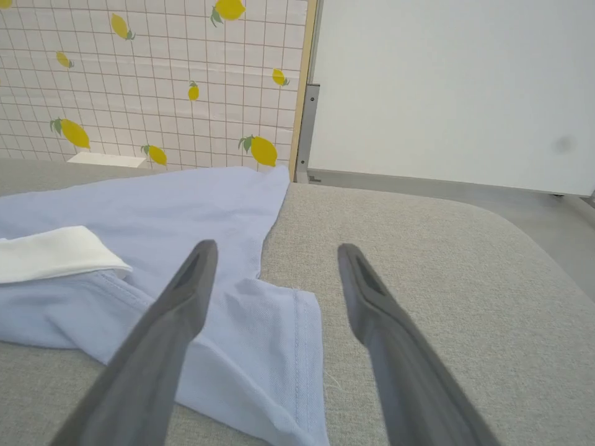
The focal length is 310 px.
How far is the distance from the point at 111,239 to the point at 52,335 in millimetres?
98

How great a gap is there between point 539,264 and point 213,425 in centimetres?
38.1

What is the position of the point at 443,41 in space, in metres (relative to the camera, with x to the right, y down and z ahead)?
(0.436, -0.542, 0.943)

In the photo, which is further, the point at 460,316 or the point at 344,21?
the point at 344,21

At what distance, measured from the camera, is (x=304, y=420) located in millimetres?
186

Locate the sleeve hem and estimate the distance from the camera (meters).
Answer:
(303,321), 0.227 meters

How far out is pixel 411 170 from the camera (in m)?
1.197

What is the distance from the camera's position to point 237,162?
0.949 meters

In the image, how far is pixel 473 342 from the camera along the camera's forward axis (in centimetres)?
26.0

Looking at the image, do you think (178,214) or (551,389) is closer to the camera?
(551,389)

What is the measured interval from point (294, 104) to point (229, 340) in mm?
764

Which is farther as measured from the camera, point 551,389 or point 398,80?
point 398,80

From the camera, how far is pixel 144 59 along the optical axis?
77.0 cm

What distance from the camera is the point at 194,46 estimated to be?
0.761 meters

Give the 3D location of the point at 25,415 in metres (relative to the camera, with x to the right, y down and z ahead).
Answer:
(-0.163, 0.117, 0.163)

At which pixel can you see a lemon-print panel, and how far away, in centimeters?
(116, 81), 80.0 centimeters

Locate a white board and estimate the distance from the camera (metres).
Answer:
(489,87), 1.025 metres

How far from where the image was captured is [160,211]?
0.318m

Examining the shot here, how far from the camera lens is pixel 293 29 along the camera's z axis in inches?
29.56

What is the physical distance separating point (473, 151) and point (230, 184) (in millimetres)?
1063
